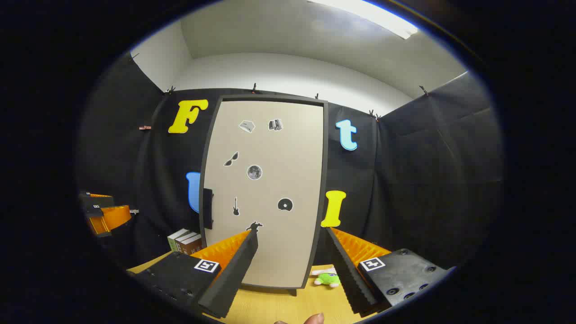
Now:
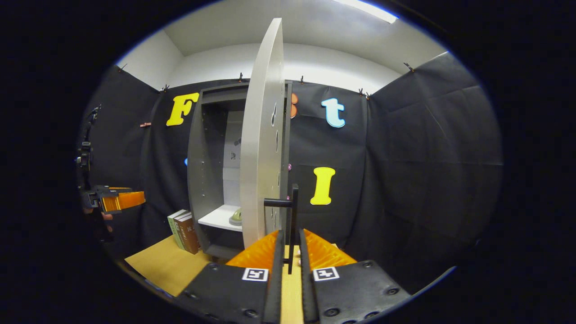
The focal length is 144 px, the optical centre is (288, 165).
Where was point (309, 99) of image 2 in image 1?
hidden
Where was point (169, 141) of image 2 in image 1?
[169, 150]
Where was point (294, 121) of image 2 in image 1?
hidden
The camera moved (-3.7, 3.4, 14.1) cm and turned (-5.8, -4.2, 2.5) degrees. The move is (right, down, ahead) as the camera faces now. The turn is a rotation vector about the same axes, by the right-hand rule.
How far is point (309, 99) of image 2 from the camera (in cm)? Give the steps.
Match in image 1: hidden, so can't triangulate
Depth ≈ 91.2 cm
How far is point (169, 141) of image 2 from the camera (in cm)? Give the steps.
Match in image 1: (169, 150)
Lens distortion: too large to triangulate
Depth ≈ 62.6 cm
